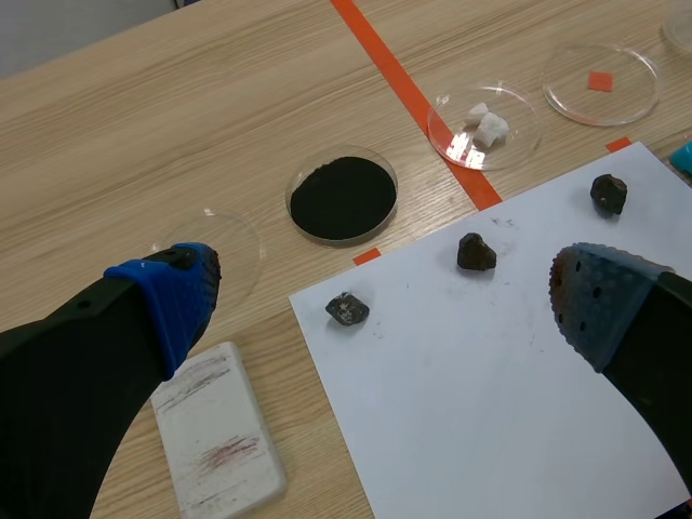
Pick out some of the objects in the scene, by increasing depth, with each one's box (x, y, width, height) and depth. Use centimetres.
- blue object: [549, 243, 122, 130], 9.2 cm
- blue object: [104, 243, 117, 137], 9.4 cm
- white sheet of paper: [291, 144, 401, 375], 26.9 cm
- dark rock: [325, 292, 45, 35], 27.7 cm
- dark rock: [457, 232, 39, 39], 28.8 cm
- dark rock: [590, 174, 37, 41], 29.6 cm
- orange square piece: [354, 248, 28, 18], 31.6 cm
- orange square piece: [606, 137, 27, 15], 33.1 cm
- clear petri dish: [150, 209, 112, 105], 33.6 cm
- white mineral chunk: [474, 112, 35, 35], 33.6 cm
- black powder: [291, 157, 106, 83], 33.8 cm
- white mineral chunk: [465, 103, 24, 22], 34.7 cm
- clear petri dish: [543, 43, 117, 84], 35.0 cm
- clear petri dish: [427, 81, 115, 90], 35.6 cm
- orange square piece: [588, 71, 26, 21], 36.0 cm

